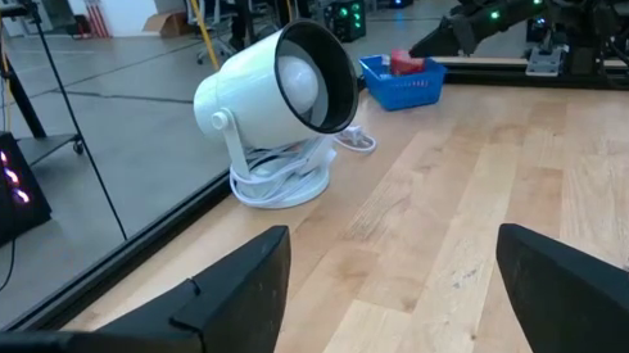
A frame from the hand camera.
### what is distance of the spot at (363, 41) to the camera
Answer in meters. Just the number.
4.482

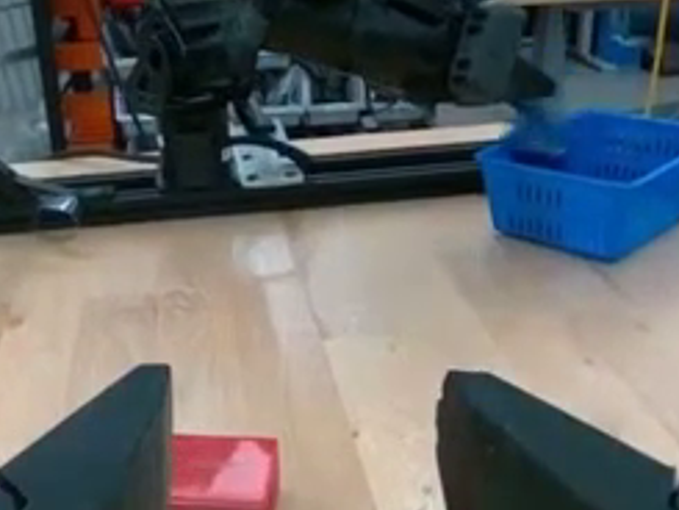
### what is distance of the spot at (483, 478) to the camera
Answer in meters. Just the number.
0.093

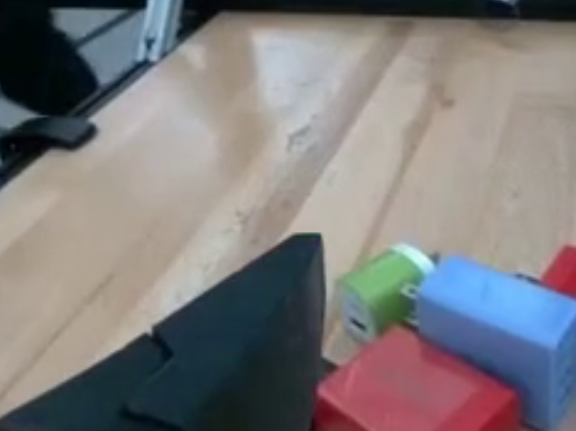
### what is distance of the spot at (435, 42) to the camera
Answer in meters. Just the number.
0.586

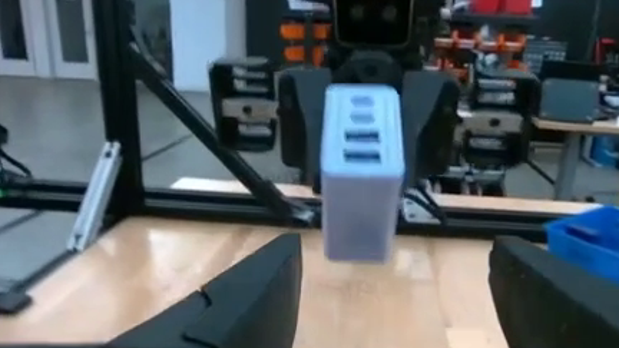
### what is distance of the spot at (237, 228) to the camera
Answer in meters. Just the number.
0.645

